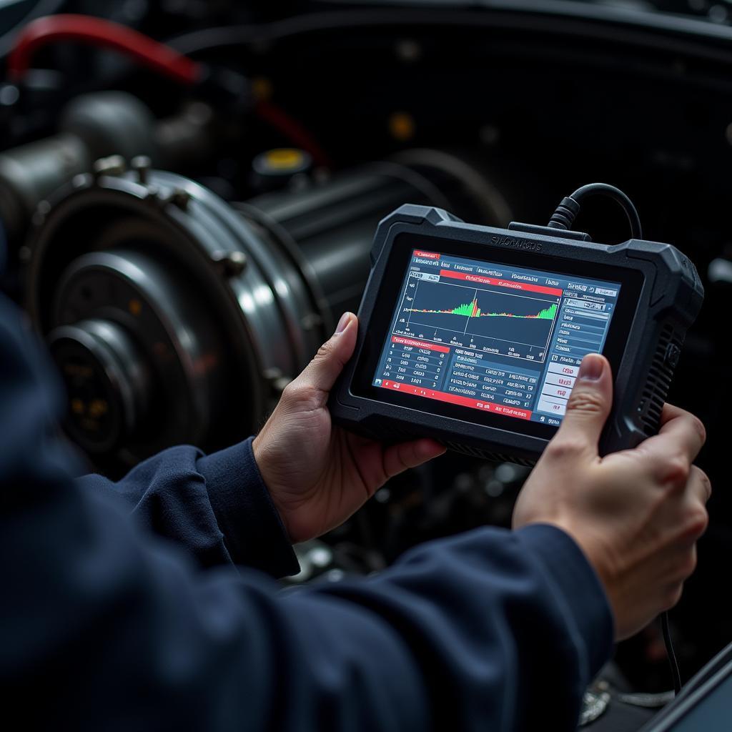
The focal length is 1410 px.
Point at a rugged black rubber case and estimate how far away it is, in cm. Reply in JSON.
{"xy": [630, 374], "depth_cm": 85.9}
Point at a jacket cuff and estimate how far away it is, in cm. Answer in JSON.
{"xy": [574, 591], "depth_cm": 74.9}
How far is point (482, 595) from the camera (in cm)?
72.6
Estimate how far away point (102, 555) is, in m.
0.65
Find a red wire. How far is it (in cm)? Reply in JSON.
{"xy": [141, 56], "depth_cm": 154.5}
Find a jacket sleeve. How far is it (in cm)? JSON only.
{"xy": [205, 506], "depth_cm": 94.8}
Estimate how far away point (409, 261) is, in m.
0.97
